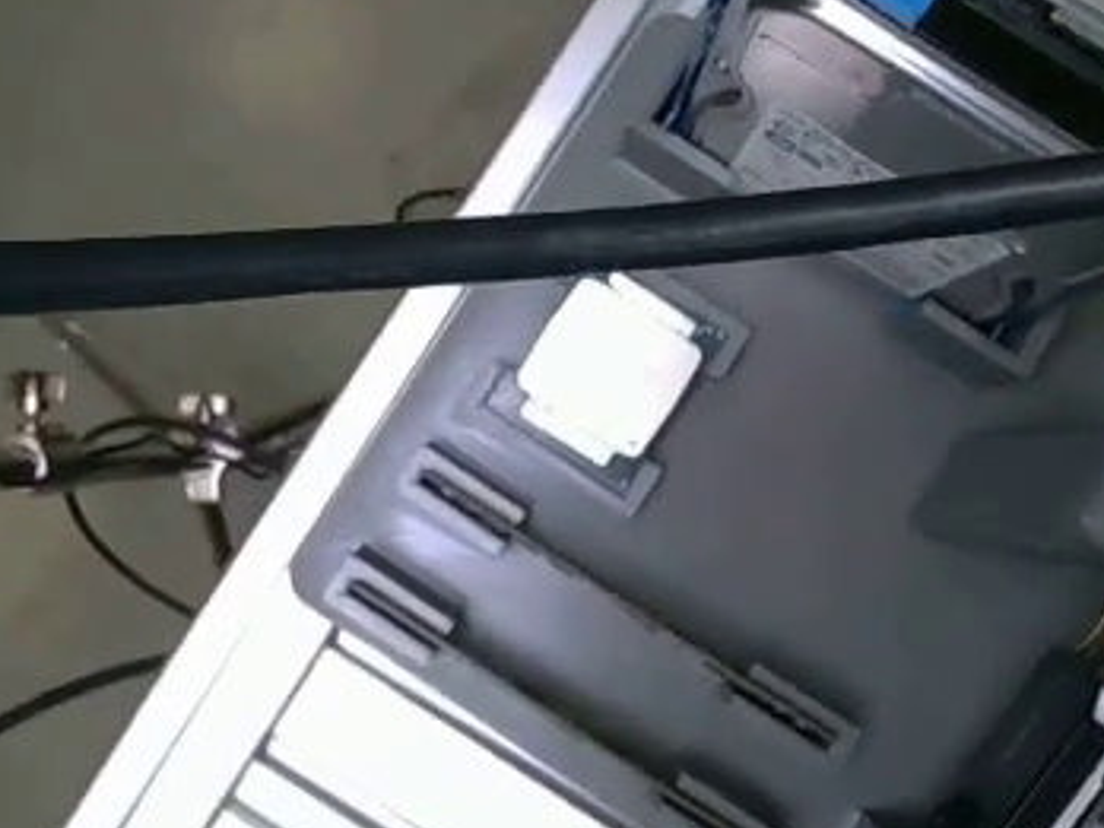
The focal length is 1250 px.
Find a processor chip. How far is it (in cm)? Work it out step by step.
Position in the image: (620, 369)
Edges: (561, 441), (658, 296)
Apparent size = sqrt((658 - 561)^2 + (441 - 296)^2) = 174 px
Real size ≈ 5.0 cm
Distance from the camera = focal length * real size / apparent size = 1250 * 5.0 / 174 = 35.9 cm
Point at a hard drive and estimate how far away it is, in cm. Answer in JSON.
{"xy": [877, 106], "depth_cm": 24.4}
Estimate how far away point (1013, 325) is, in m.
0.34
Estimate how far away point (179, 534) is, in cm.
123.8
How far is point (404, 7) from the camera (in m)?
1.27
